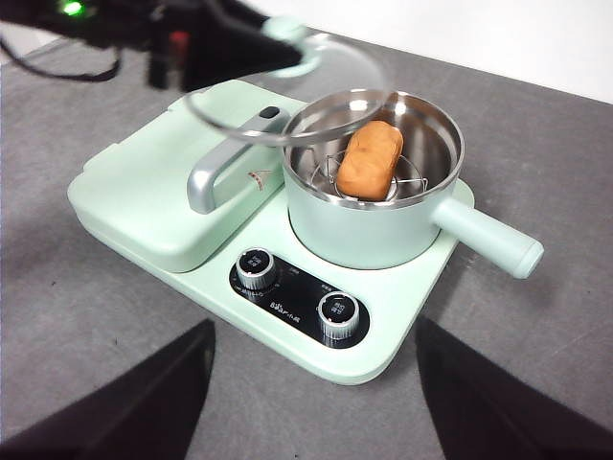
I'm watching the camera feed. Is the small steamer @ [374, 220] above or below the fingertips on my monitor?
above
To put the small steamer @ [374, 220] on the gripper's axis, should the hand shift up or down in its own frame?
down
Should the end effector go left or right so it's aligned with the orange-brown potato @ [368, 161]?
right
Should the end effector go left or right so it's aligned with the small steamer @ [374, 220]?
right
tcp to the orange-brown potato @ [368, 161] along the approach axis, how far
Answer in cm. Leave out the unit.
25.5
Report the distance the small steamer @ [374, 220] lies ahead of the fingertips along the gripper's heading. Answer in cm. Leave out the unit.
21.2
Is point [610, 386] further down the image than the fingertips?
yes
